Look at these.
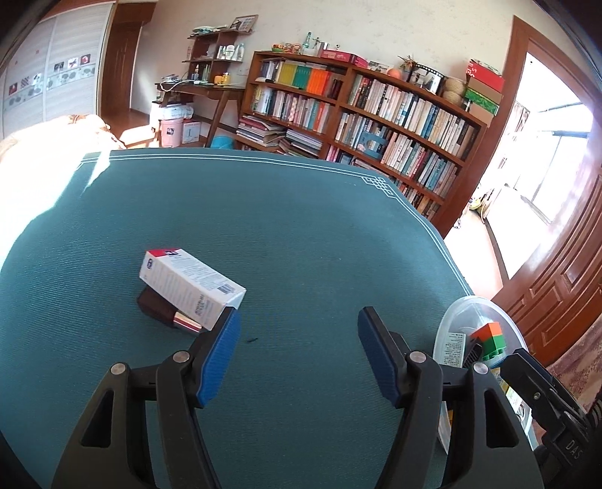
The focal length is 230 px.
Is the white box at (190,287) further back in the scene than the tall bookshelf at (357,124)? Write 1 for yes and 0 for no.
0
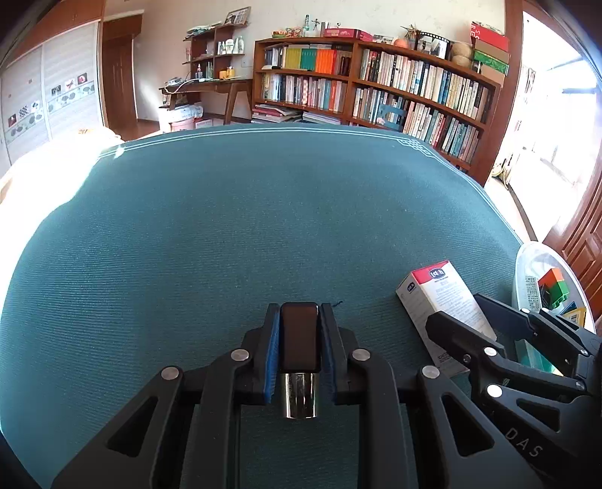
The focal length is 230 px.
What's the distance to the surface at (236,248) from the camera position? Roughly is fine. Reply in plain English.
Depth: 0.16 m.
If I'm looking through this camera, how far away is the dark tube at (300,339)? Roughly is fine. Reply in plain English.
About 0.10 m from the camera.
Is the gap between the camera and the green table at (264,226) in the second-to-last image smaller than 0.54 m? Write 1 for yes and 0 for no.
1
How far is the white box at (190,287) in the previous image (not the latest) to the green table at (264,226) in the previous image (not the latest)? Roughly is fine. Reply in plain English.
It comes to 0.14 m.
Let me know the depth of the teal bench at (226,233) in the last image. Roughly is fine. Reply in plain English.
Looks like 0.17 m.
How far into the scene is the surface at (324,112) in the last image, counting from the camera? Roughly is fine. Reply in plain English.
1.27 m.
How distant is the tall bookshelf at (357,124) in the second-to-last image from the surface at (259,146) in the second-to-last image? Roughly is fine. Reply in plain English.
~0.71 m
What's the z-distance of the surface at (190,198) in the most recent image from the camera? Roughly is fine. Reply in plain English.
0.20 m from the camera.
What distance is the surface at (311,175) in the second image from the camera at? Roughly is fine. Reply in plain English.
Close to 0.25 m.
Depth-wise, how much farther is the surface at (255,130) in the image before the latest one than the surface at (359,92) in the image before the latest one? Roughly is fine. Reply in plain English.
Estimated 0.42 m.
